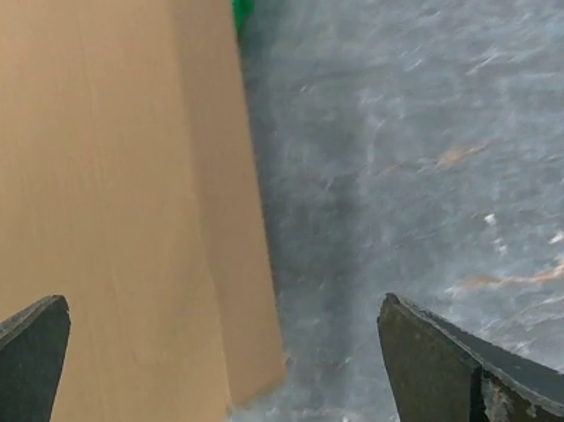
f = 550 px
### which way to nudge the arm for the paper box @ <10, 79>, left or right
Left.

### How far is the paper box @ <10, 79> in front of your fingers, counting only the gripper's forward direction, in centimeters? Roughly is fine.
Roughly 13 cm.

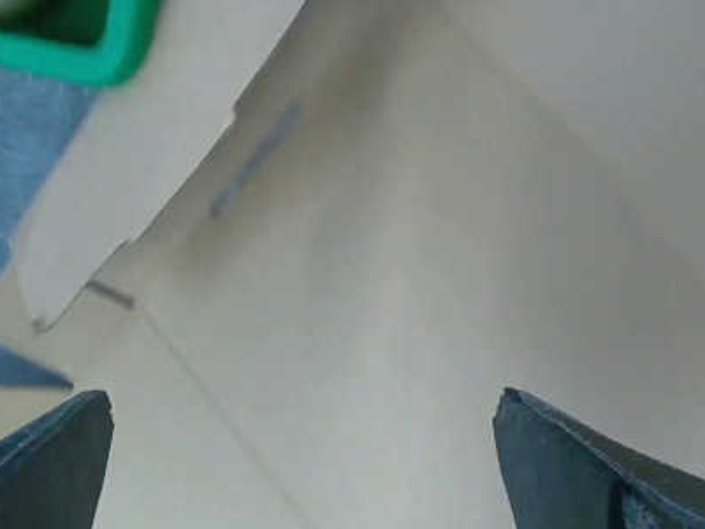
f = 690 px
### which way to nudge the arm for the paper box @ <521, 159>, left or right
Right.

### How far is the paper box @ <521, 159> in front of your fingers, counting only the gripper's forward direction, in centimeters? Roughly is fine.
Roughly 11 cm.

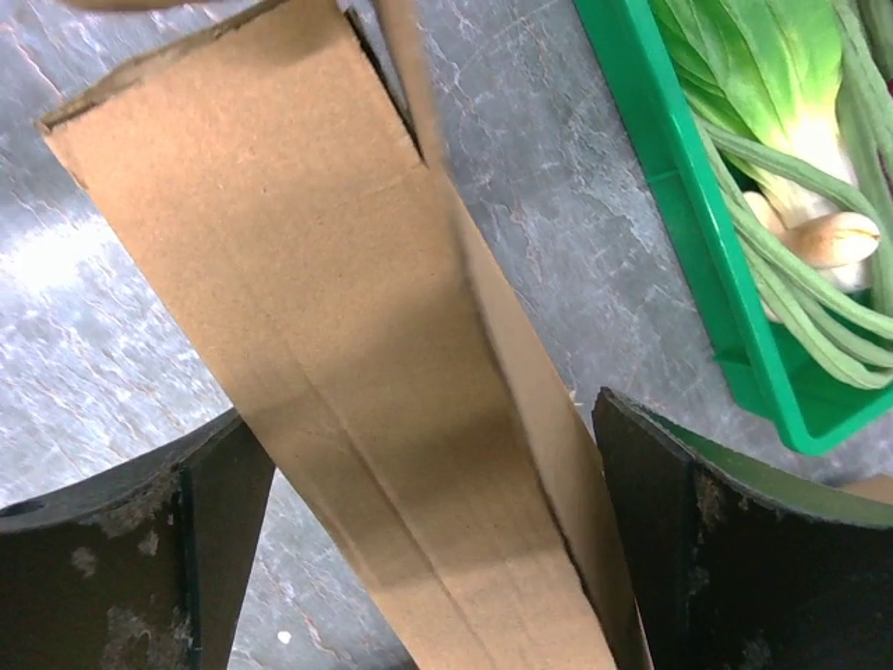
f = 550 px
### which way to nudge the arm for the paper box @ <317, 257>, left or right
Left.

